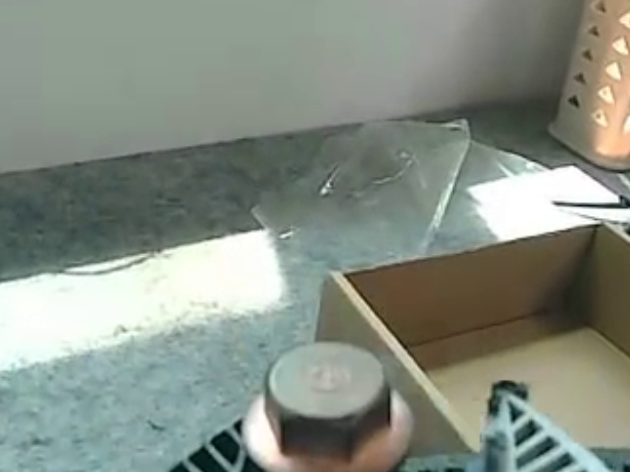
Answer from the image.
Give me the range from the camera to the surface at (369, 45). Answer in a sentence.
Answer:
Measured from the camera, the surface at (369, 45) is 0.591 metres away.
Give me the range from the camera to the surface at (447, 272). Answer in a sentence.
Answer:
Measured from the camera, the surface at (447, 272) is 0.383 metres away.
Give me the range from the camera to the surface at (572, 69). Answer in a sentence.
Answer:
Measured from the camera, the surface at (572, 69) is 0.626 metres away.
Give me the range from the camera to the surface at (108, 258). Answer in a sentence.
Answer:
Measured from the camera, the surface at (108, 258) is 0.434 metres away.
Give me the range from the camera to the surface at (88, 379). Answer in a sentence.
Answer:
Measured from the camera, the surface at (88, 379) is 0.358 metres away.
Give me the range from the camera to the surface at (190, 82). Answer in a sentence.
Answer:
Measured from the camera, the surface at (190, 82) is 0.532 metres away.
